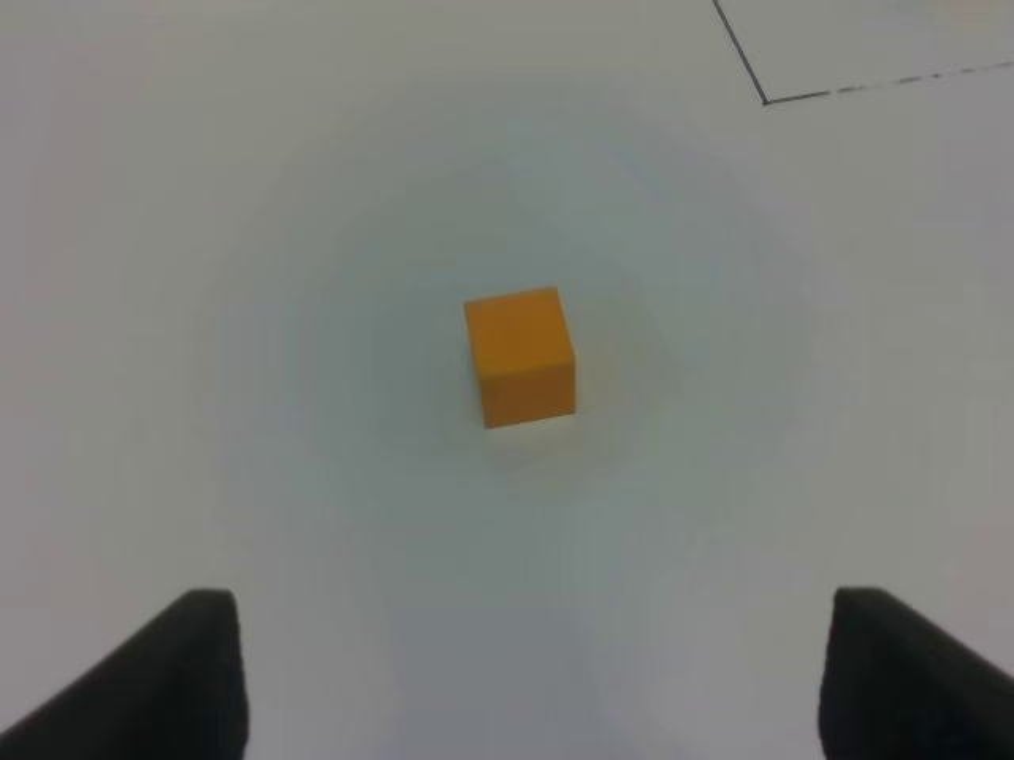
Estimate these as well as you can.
Operator: From the camera, how far is the orange block? I need it in mm.
Robot: About 371 millimeters.
Operator: I'm about to grab the orange block. How wide is it? I need it in mm.
Robot: About 37 millimeters.
